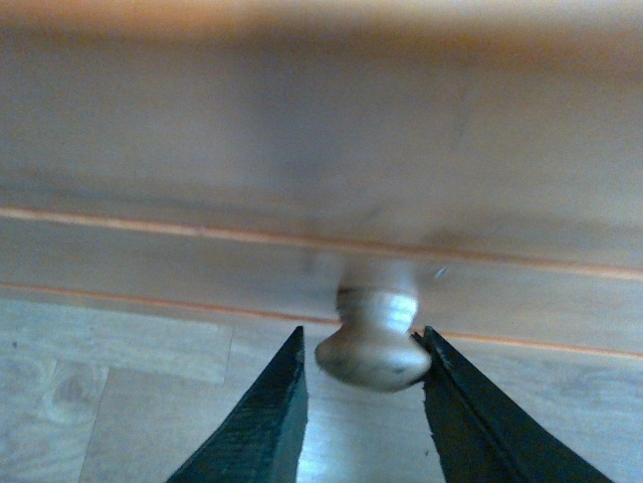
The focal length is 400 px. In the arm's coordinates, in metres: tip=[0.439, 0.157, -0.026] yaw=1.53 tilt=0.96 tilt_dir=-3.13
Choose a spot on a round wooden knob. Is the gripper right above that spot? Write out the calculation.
Round wooden knob: pixel (374, 347)
Going straight down, the gripper lands at: (353, 336)
Offset right in the picture ≈ 0.003 m
Offset up in the picture ≈ -0.008 m
Picture right, in the arm's axes = (cos(yaw), sin(yaw)) = (cos(1.53), sin(1.53)) = (0.041, 0.999)
Picture up, in the arm's axes = (-sin(yaw), cos(yaw)) = (-0.999, 0.041)
Move = offset right · picture right + offset up · picture up = 0.003 · (0.041, 0.999) + (-0.008) · (-0.999, 0.041) = (0.008, 0.003) m
Target = tip + move = (0.439, 0.157) + (0.008, 0.003) = (0.447, 0.160) m
Distance to move = √(0.008² + 0.003²) = 0.009 m
Lined up (within 0.02 m)? 0.009 < 0.02, so yes
